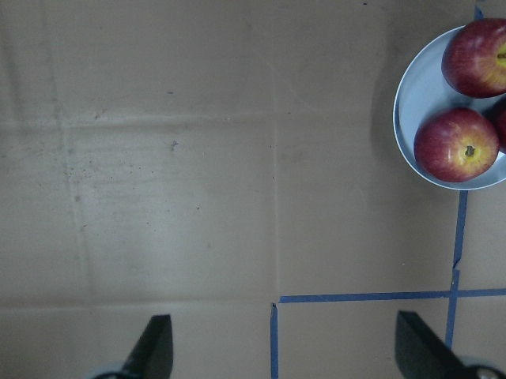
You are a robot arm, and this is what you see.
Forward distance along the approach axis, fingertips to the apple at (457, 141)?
It's 21.9 cm.
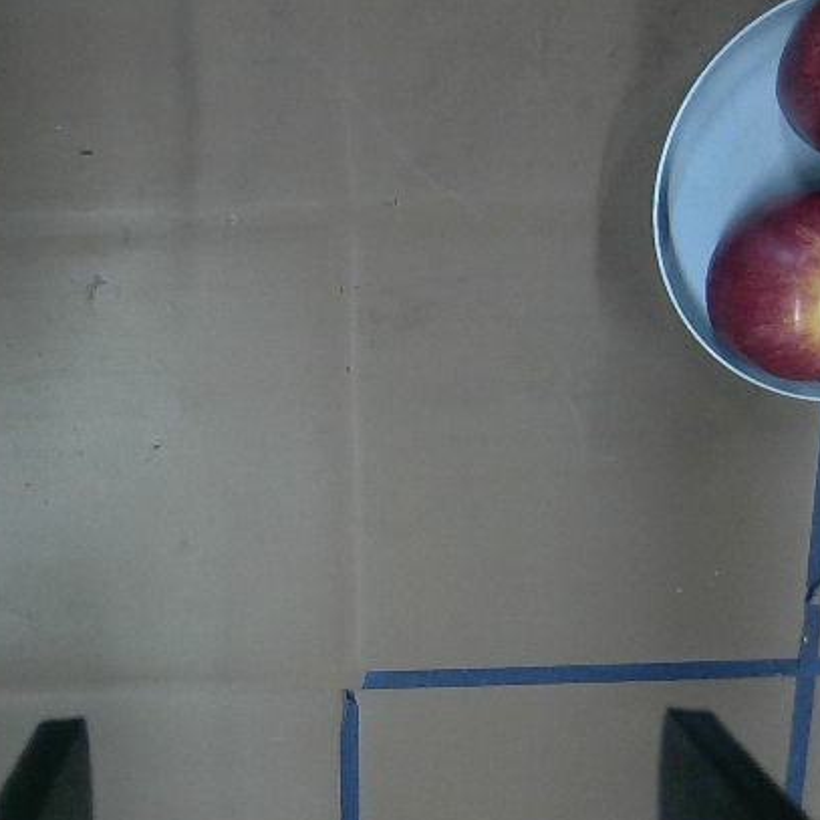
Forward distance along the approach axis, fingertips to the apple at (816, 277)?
It's 22.0 cm.
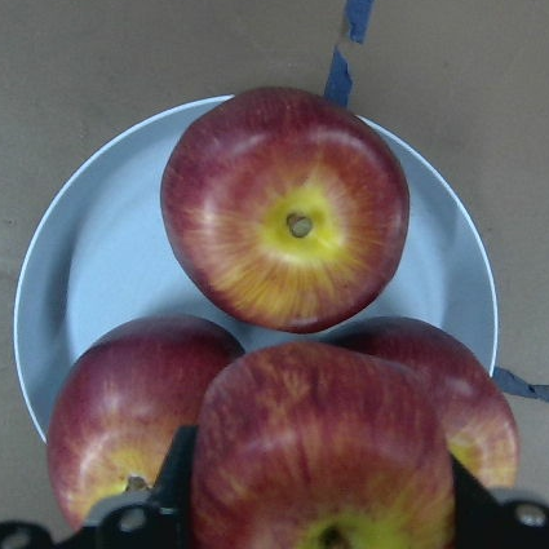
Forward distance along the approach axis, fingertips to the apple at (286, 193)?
It's 1.3 cm.
